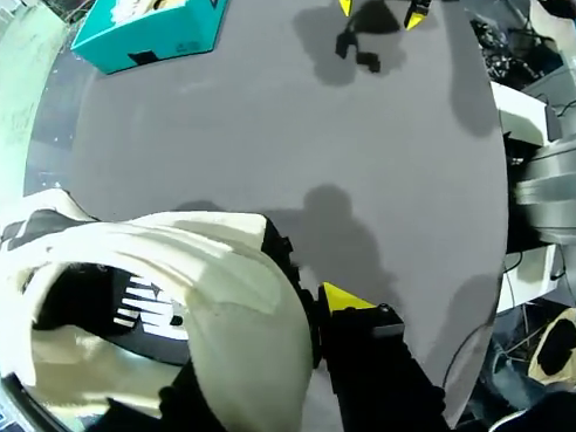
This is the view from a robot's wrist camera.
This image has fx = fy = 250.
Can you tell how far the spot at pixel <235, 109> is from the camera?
Roughly 38.8 centimeters.
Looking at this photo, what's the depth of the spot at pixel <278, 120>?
Roughly 38.6 centimeters.
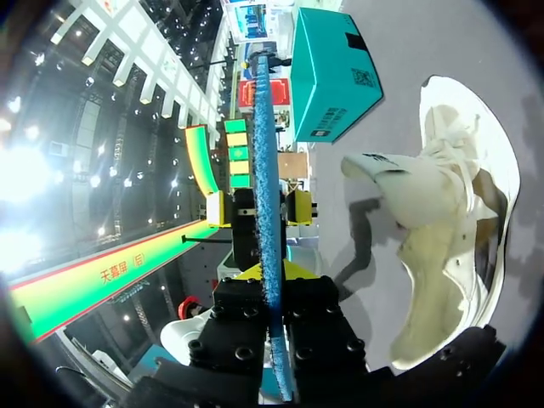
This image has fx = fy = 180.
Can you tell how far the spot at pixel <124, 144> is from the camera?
Roughly 401.2 centimeters.
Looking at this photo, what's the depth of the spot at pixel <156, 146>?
Roughly 548.6 centimeters.
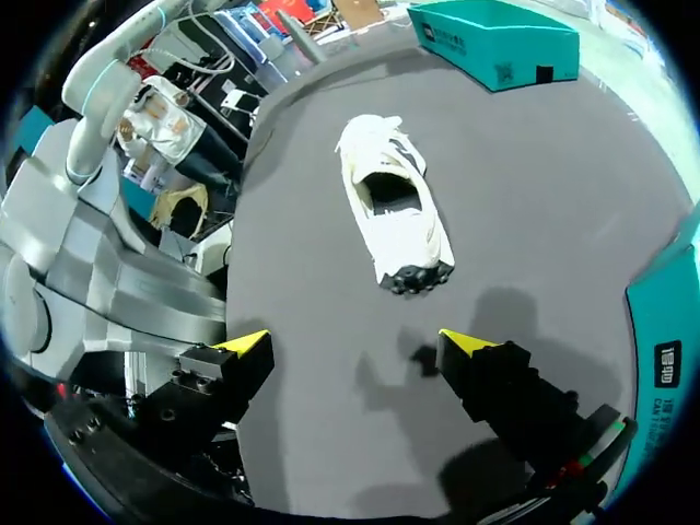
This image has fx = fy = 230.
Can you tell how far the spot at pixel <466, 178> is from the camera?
Roughly 28.0 centimeters.
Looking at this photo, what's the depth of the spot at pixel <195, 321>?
Roughly 57.1 centimeters.
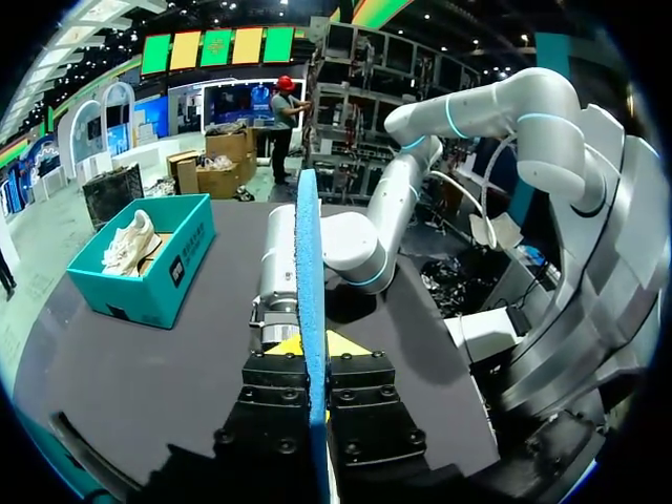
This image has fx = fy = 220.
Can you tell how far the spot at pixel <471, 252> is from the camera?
Roughly 215.7 centimeters.
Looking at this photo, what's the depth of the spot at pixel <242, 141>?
Roughly 251.6 centimeters.
